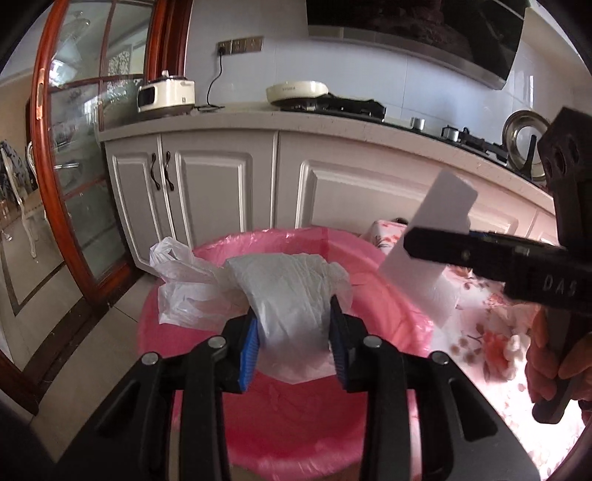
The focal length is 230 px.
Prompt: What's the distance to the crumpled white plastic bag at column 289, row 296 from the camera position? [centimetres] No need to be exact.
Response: 11 cm.

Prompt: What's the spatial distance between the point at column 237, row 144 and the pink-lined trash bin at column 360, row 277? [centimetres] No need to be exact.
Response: 45 cm.

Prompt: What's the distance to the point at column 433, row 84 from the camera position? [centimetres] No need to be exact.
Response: 68 cm.

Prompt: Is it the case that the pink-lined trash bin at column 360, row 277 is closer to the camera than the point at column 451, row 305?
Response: No.

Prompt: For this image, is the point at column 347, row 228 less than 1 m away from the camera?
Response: Yes.

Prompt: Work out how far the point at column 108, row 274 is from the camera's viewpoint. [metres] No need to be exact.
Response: 0.90 m.

